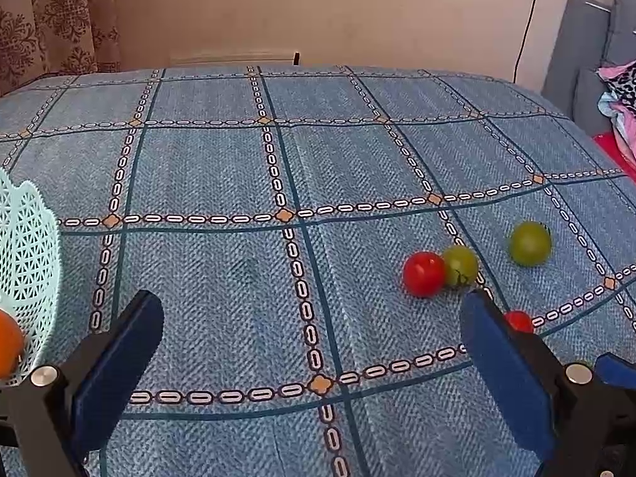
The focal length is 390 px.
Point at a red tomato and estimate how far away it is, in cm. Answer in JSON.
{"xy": [425, 268], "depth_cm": 22.7}
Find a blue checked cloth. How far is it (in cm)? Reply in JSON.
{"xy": [310, 432], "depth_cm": 16.6}
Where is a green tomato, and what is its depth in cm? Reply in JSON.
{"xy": [460, 260], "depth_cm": 23.6}
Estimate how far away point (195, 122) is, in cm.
36.2
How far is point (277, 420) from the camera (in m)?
0.170
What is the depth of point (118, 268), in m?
0.224
